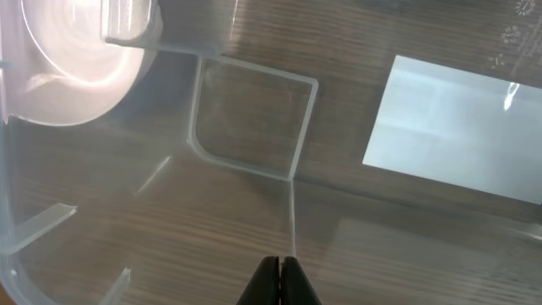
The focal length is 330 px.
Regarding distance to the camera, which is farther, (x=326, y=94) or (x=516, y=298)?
(x=516, y=298)

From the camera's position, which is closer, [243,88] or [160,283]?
[243,88]

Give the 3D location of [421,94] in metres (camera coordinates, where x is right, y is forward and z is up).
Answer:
(0.093, 0.198, 0.036)

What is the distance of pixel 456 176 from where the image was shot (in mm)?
212

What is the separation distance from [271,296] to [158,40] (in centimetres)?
18.6

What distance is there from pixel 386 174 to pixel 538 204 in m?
0.10

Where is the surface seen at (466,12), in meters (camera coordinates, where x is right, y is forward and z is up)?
(0.111, 0.181, 0.079)

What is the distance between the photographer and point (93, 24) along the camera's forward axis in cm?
21.1

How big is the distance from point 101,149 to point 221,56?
11.2 cm

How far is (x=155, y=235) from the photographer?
255 millimetres

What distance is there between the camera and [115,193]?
24.4cm

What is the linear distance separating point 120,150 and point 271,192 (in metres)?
0.11

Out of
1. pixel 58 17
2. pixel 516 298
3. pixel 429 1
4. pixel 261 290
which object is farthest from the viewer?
pixel 516 298

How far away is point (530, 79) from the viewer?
0.614ft

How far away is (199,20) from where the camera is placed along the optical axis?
0.665ft

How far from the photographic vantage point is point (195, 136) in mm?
229

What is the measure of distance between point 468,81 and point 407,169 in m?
0.07

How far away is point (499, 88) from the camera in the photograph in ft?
0.63

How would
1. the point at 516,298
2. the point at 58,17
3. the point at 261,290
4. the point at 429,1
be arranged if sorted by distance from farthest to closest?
the point at 516,298, the point at 58,17, the point at 429,1, the point at 261,290

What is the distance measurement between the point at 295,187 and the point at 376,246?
0.251ft

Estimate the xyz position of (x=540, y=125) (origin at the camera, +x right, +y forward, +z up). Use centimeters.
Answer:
(16.7, 19.5, 1.7)

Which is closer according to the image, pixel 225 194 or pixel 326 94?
pixel 326 94

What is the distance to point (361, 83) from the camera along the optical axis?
0.20m
